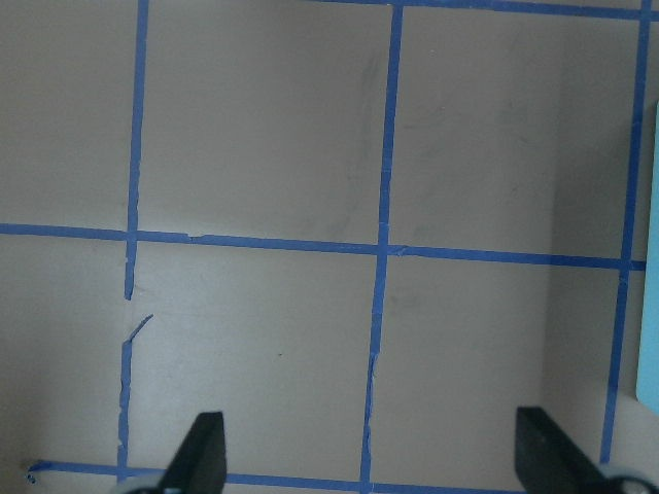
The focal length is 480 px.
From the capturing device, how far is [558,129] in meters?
0.460

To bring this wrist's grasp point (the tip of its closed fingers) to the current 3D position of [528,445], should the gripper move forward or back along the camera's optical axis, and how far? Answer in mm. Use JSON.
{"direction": "back", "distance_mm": 26}

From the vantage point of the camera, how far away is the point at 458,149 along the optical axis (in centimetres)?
46.2

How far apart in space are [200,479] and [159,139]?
1.328 ft

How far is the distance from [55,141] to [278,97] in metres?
0.223

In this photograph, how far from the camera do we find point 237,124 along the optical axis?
463 mm

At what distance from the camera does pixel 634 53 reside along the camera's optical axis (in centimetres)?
45.5

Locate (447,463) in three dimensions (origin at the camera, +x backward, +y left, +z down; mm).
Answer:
(-480, -116, 217)

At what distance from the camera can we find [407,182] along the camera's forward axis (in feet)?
1.524

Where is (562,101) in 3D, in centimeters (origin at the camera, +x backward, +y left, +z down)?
(-45.8, -22.2, -14.0)

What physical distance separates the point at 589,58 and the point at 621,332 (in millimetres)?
269

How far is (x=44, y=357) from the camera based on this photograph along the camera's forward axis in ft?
1.571

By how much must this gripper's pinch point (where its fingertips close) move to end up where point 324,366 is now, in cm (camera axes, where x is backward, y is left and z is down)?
(-31.6, 1.8, 6.1)

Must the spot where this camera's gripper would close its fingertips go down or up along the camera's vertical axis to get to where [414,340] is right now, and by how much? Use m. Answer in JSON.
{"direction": "down", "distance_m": 0.034}

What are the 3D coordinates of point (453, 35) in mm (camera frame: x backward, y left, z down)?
(-456, -116, -202)

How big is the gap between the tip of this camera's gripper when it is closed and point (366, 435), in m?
0.346

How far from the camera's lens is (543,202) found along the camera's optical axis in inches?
18.27

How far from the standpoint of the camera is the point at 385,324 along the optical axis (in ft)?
1.552

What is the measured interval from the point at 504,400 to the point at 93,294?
0.421m

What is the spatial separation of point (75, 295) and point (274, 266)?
0.200 metres

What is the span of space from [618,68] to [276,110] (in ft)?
1.083

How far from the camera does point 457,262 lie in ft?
1.537
